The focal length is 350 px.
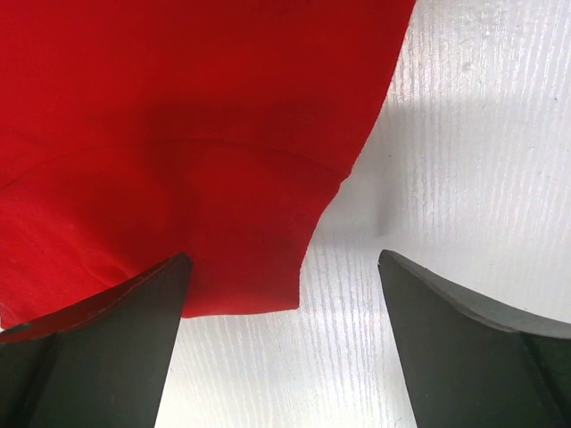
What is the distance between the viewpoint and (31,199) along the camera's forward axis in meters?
0.150

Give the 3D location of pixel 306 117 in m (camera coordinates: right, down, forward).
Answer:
(0.008, -0.039, 0.132)

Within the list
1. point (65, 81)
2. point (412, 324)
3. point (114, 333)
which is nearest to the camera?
point (114, 333)

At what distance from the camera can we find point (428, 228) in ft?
0.503

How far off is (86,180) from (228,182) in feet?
0.203

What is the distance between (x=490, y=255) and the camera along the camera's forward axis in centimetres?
15.6

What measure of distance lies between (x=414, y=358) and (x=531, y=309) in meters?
0.095

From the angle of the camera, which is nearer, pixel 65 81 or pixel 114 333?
pixel 114 333

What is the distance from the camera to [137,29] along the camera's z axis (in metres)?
0.123

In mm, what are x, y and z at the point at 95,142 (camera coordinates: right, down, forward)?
(-79, -32, 144)

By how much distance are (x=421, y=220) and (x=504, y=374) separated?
0.304ft

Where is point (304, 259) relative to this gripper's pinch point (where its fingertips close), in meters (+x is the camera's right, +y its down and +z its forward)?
(0.010, 0.002, 0.018)

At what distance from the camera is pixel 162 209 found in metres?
0.150

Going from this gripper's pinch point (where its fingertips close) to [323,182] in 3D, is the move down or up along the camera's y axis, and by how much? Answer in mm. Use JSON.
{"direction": "up", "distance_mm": 33}

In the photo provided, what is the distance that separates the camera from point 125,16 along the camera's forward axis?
0.398 ft

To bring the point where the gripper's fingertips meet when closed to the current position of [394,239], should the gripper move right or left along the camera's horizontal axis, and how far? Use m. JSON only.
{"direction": "right", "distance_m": 0.050}

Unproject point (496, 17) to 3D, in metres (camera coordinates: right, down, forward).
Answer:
(0.071, -0.068, 0.116)

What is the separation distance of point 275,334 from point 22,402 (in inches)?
5.49

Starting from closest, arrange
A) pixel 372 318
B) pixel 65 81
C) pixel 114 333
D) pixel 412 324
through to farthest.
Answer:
pixel 114 333, pixel 412 324, pixel 65 81, pixel 372 318

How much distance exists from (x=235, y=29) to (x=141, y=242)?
0.095 metres

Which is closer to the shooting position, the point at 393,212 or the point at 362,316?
the point at 393,212

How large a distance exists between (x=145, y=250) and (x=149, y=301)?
2.07 inches

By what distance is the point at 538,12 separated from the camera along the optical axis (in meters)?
0.115

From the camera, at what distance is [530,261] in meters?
0.156

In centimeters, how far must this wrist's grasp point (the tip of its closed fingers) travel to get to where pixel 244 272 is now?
1.9

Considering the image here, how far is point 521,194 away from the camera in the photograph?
0.468ft

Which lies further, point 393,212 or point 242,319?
point 242,319
